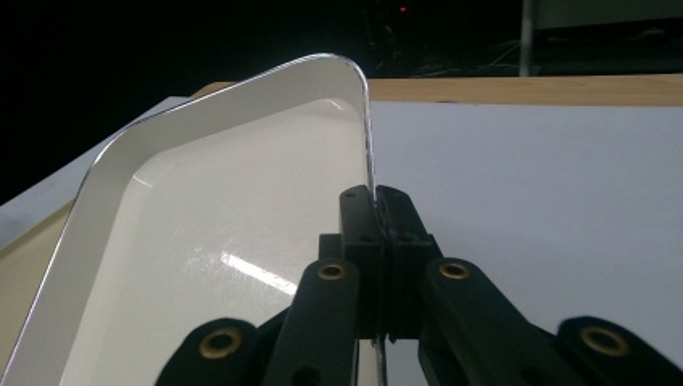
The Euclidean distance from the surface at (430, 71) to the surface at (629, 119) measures 66.0 inches.
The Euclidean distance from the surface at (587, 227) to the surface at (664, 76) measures 9.9 inches.
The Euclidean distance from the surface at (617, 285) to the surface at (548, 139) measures 5.9 inches.
